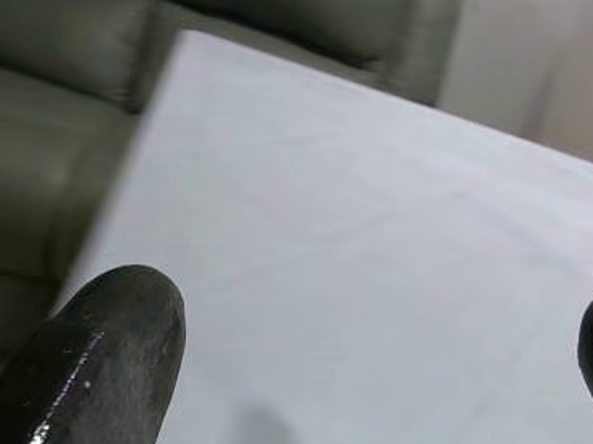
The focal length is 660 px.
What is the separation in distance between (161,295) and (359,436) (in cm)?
13.6

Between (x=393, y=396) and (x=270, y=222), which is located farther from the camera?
(x=270, y=222)

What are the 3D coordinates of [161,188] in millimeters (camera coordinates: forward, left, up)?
(337, 68, 17)

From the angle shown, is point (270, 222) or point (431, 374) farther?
point (270, 222)

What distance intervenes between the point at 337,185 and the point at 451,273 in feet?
0.351

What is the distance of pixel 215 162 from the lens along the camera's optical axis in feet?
1.304

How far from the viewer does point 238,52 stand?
66.8 centimetres

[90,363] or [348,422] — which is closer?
[90,363]

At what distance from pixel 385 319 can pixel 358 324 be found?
18 millimetres

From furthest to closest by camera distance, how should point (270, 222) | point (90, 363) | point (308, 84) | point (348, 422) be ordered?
1. point (308, 84)
2. point (270, 222)
3. point (348, 422)
4. point (90, 363)

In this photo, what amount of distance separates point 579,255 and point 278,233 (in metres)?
0.257

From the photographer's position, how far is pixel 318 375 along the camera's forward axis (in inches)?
9.17

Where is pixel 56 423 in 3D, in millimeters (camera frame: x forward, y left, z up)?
(63, 23, -19)

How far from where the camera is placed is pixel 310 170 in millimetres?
441

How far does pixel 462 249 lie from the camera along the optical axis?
402 mm

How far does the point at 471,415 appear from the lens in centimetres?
24.0

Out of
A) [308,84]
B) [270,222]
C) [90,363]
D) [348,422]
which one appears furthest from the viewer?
[308,84]

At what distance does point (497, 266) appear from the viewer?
0.393 meters

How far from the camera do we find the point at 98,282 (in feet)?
0.303

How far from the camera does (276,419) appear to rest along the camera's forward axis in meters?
0.204

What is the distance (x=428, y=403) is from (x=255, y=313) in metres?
0.075

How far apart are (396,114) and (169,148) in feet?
1.180

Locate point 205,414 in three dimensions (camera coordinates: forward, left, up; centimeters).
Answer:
(19.6, 2.7, -5.8)
